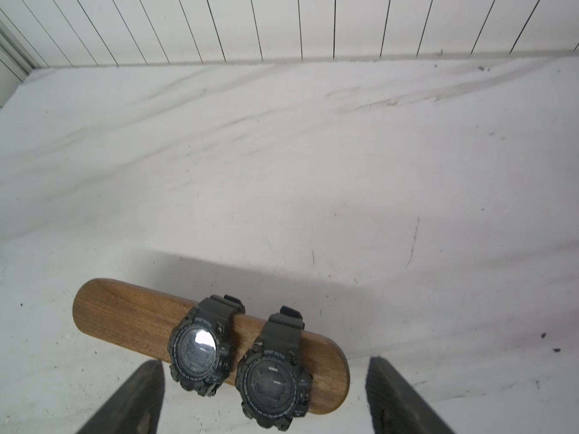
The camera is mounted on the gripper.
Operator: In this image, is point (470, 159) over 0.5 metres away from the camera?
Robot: No
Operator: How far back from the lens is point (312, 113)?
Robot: 0.442 metres
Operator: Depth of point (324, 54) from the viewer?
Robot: 0.508 metres
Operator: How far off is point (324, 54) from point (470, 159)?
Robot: 0.288 metres
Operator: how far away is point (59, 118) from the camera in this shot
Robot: 0.510 metres
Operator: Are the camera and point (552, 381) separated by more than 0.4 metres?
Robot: No
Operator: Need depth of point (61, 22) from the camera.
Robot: 0.537 metres
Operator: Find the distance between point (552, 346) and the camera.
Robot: 0.283 metres
